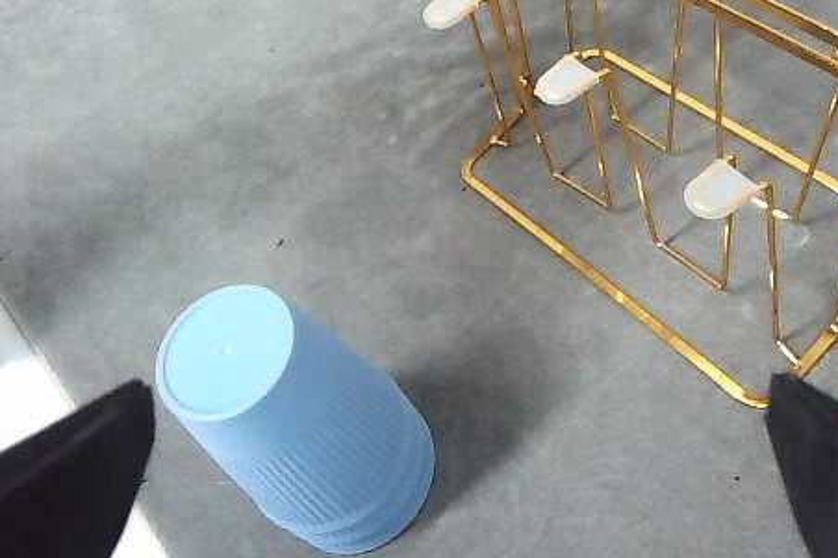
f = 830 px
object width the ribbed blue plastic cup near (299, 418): 7 centimetres
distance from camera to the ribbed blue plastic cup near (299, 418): 33 centimetres
